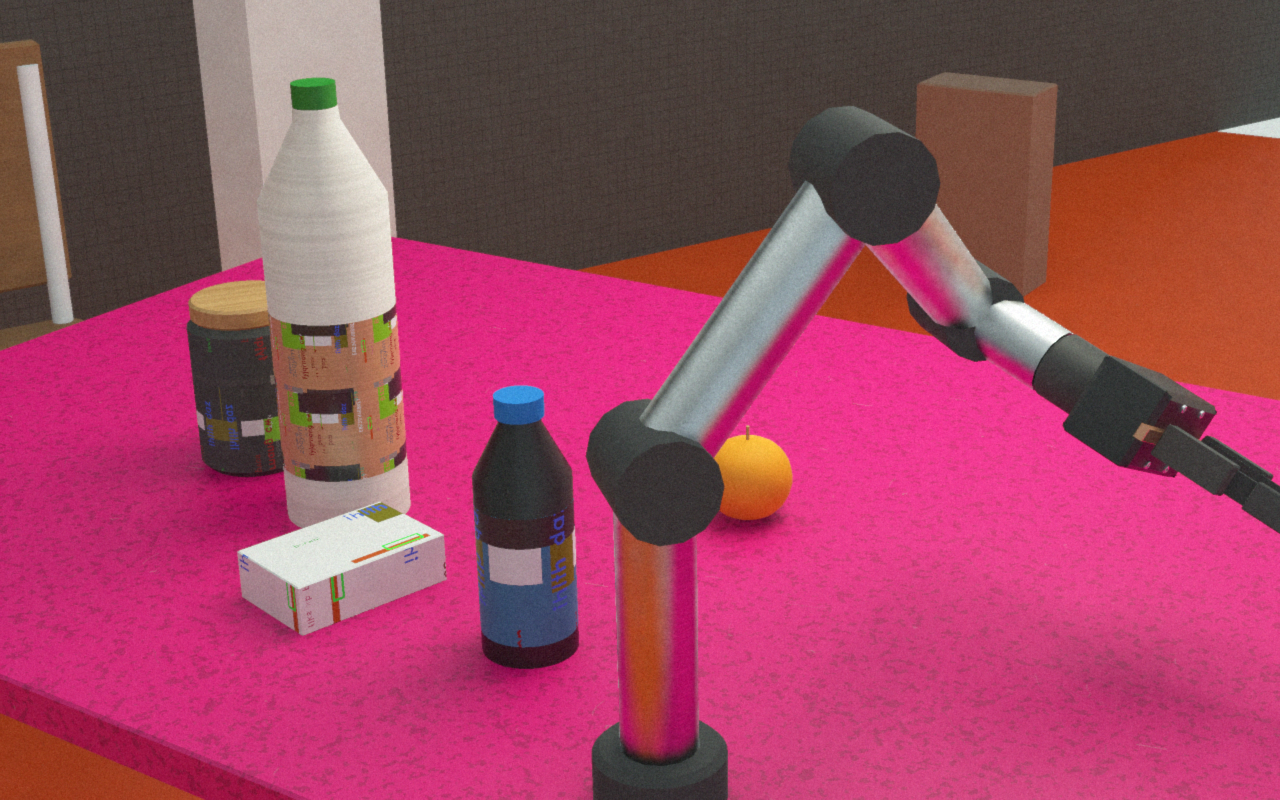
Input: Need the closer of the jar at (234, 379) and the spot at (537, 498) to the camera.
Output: the spot at (537, 498)
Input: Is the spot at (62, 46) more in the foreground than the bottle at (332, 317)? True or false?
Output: false
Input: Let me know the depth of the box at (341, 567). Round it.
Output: 4 ft
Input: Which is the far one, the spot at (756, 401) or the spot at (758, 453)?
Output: the spot at (756, 401)
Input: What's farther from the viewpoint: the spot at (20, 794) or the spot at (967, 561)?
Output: the spot at (20, 794)
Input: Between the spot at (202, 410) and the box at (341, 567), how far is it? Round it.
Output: 1 ft
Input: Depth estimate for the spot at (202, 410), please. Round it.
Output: 5 ft
